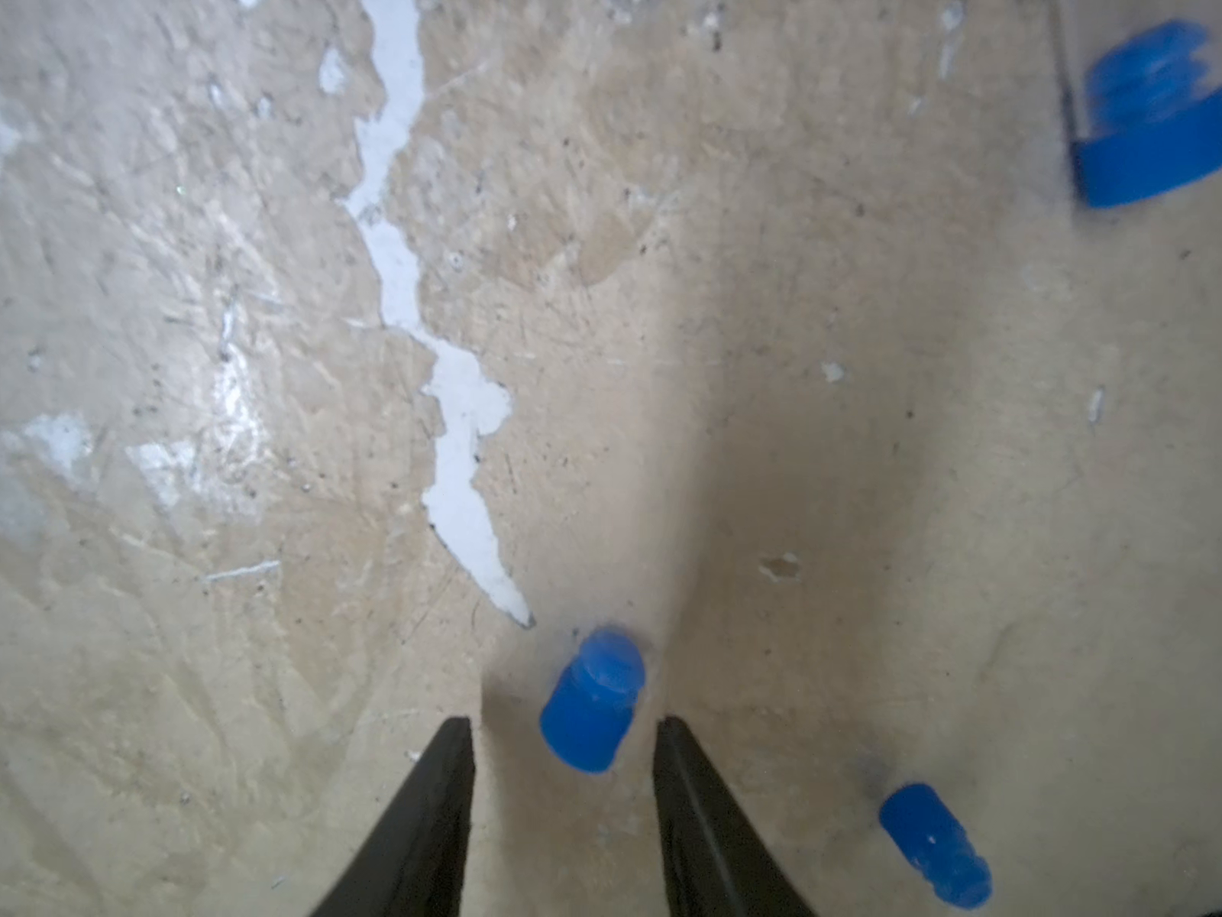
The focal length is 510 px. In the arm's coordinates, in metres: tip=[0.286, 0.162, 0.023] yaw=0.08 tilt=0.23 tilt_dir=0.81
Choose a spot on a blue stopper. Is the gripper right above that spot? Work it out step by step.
Blue stopper: pixel (587, 714)
Where the gripper would land: (562, 741)
Error right in the picture ~ 0.004 m
Error up in the picture ~ 0.005 m
Picture right, in the arm's axes = (cos(yaw), sin(yaw)) = (cos(0.08), sin(0.08)) = (0.997, 0.080)
Picture up, in the arm's axes = (-sin(yaw), cos(yaw)) = (-0.080, 0.997)
Move = error right * picture right + error up * picture up = 0.004 * (0.997, 0.080) + 0.005 * (-0.080, 0.997) = (0.004, 0.005) m
Target = tip + move = (0.286, 0.162) + (0.004, 0.005) = (0.290, 0.167) m
Length of the move = sqrt(0.004**2 + 0.005**2) = 0.006 m
Lined up (within 0.02 m)? 0.006 < 0.02, so yes
